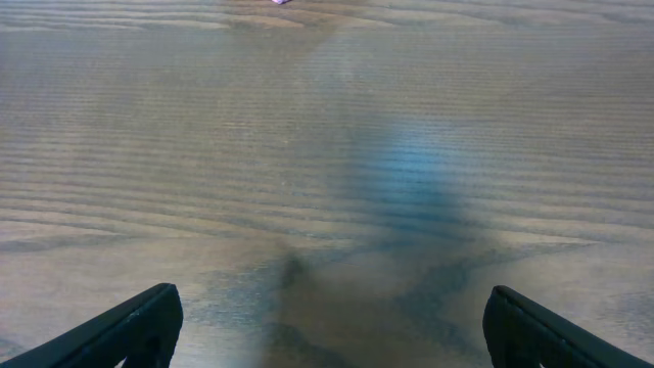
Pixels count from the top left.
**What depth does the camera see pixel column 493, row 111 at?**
220 mm

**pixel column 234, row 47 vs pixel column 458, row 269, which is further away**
pixel column 234, row 47

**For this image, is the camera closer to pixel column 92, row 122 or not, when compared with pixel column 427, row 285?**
no

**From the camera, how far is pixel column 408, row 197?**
194 mm

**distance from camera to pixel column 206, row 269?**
179 mm

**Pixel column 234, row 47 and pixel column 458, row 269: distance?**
225 mm

